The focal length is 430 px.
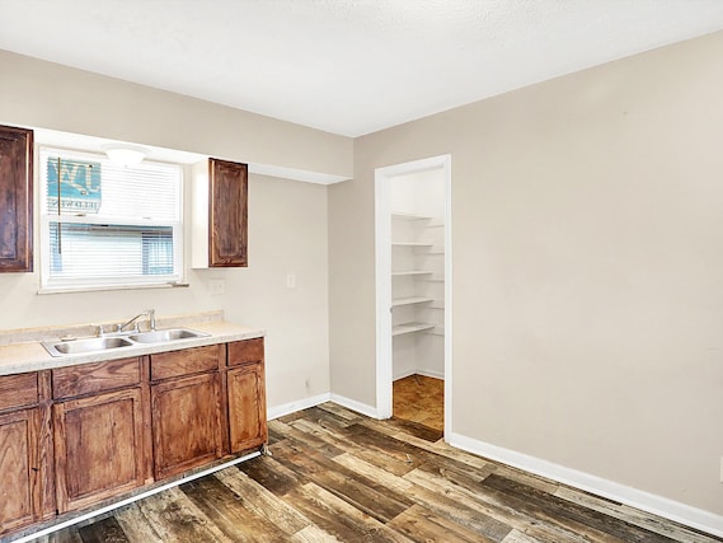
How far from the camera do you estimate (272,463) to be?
3.03 meters

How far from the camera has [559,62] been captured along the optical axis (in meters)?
2.52

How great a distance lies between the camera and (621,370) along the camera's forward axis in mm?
2497

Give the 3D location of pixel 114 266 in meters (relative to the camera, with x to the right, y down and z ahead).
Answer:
(-1.73, -0.04, 3.02)

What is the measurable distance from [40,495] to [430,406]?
304cm

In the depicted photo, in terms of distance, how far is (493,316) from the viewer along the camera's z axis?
3058mm

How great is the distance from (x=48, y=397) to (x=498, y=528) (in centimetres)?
247

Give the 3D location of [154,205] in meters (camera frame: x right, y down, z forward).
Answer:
(-1.54, -0.49, 3.19)

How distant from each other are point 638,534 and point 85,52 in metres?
3.90

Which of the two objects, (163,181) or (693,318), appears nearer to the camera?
(693,318)

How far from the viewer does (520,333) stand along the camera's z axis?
2921 millimetres

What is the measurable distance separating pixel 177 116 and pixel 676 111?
9.91ft

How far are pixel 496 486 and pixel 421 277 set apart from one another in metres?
2.93

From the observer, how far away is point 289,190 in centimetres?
396

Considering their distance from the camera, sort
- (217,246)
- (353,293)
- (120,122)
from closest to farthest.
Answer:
(120,122)
(217,246)
(353,293)

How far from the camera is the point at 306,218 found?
412cm

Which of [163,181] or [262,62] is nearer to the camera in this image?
[262,62]

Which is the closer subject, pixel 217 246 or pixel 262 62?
pixel 262 62

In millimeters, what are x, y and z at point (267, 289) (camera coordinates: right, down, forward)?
(-841, 160, 3836)

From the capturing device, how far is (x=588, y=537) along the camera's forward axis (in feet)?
7.18

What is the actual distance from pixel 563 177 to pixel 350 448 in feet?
7.99

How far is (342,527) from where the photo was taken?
7.60 feet

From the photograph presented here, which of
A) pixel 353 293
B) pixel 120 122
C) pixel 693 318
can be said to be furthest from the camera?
pixel 353 293
